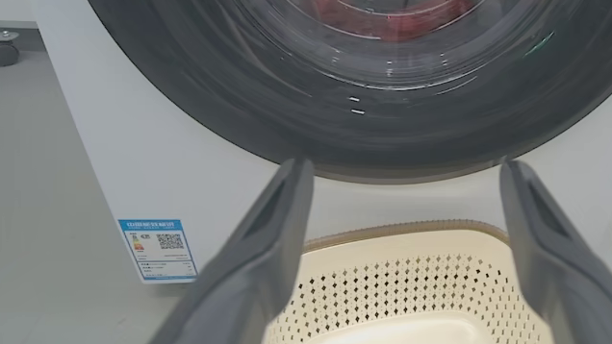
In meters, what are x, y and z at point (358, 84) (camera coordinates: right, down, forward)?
(0.047, -0.080, 0.421)

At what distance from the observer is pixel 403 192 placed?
519 mm

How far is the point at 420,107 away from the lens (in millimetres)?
410

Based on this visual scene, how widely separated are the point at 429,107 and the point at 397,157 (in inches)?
2.29

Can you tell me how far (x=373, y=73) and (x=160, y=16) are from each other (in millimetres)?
183

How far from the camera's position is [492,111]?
39.6 centimetres

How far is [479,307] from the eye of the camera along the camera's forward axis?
1.671ft

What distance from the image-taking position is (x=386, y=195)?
0.520m

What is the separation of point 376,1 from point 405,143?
138 millimetres

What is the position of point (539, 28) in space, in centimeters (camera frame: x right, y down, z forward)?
(20.3, -12.6, 37.1)

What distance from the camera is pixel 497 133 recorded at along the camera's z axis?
0.406 metres

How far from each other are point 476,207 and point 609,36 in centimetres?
25.0

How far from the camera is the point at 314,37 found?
427 mm

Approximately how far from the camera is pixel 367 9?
43.0 centimetres

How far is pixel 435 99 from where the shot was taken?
0.405 m

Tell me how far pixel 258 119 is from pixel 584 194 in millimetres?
377

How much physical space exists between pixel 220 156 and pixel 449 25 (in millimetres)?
269

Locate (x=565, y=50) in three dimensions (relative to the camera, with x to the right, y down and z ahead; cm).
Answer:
(21.8, -10.2, 35.4)
